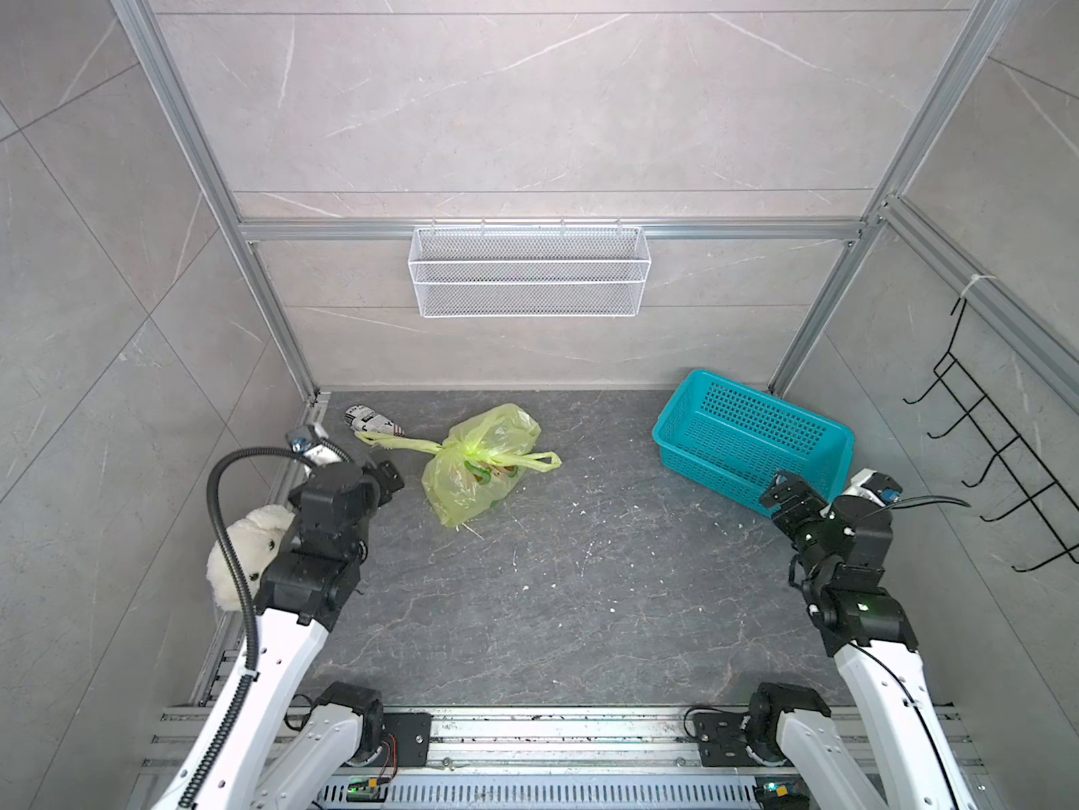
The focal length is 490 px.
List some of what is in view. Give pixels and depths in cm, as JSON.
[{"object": "white wire mesh basket", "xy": [587, 277], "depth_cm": 90.1}]
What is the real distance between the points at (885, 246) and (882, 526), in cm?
65.0
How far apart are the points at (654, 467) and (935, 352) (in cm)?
51.9
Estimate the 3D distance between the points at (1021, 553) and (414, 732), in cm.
91.0
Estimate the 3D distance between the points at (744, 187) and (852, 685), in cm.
80.3
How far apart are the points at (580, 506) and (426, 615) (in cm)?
36.7
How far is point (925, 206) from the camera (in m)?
0.832
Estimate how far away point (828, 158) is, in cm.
85.6
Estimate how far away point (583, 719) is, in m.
0.784
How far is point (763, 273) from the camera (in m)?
1.017
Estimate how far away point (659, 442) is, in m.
0.995
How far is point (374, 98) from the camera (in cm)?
78.4
